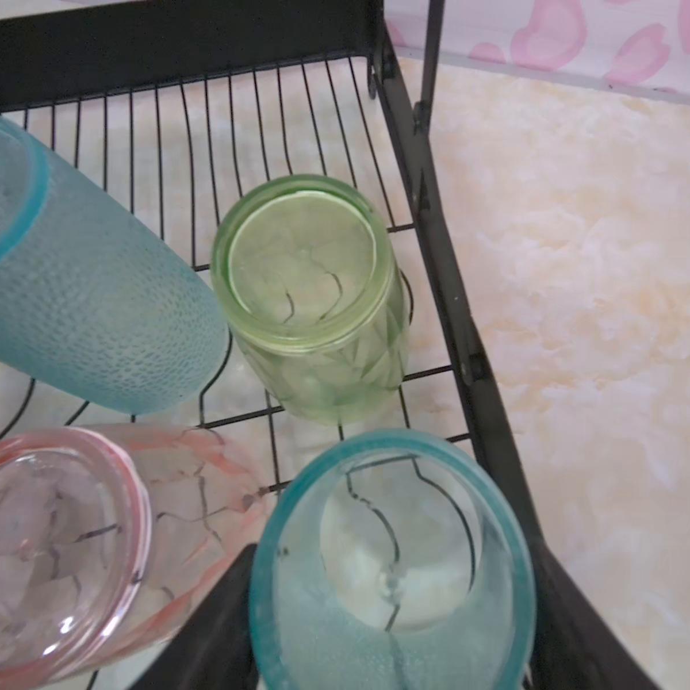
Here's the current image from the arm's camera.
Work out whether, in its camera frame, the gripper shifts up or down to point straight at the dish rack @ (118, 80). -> Up
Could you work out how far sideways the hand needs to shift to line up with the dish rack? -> 18.9 cm left
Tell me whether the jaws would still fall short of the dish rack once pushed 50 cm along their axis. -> Nope
